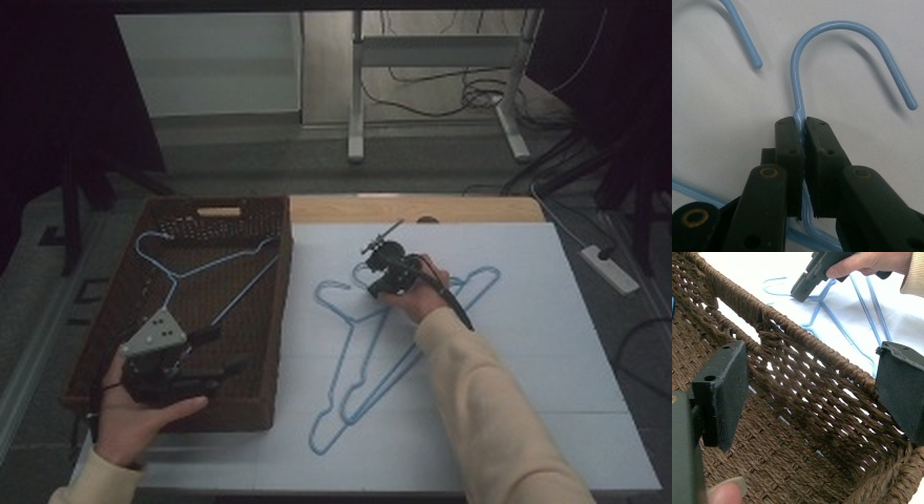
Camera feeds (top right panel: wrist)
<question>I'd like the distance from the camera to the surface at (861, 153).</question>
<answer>About 11.5 cm</answer>
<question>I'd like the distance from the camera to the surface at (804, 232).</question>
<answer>About 10.6 cm</answer>
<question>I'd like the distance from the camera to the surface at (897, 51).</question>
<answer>About 12.5 cm</answer>
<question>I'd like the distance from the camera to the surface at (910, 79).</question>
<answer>About 12.3 cm</answer>
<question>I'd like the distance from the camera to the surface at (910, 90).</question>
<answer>About 12.2 cm</answer>
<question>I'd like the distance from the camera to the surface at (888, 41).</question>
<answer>About 12.6 cm</answer>
